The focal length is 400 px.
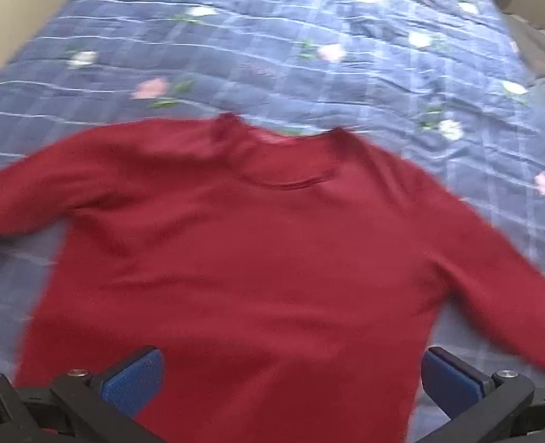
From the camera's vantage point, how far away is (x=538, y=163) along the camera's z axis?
0.530m

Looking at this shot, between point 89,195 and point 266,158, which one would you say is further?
point 266,158

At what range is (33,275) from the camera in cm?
37.9

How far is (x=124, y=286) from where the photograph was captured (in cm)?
37.9

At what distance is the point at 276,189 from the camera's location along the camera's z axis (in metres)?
0.456

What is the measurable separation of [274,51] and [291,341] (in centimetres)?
46.7

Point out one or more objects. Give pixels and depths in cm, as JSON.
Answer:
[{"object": "blue checked floral quilt", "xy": [289, 35], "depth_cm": 64.4}, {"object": "dark red long-sleeved shirt", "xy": [255, 248], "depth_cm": 41.3}]

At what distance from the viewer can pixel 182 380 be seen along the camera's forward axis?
1.096 ft

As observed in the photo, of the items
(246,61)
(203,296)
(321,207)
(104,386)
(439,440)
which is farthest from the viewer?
(246,61)

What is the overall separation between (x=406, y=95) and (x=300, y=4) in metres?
0.321

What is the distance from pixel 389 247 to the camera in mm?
419

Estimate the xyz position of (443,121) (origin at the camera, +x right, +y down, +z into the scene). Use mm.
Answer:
(256, -156, 555)

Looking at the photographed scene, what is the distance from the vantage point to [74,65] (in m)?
0.561

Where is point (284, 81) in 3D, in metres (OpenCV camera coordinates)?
(0.017, -0.210, 0.577)

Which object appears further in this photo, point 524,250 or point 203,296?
point 524,250

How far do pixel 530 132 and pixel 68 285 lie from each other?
706mm

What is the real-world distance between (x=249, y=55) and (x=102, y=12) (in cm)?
33.2

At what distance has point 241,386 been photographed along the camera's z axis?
33.4 centimetres
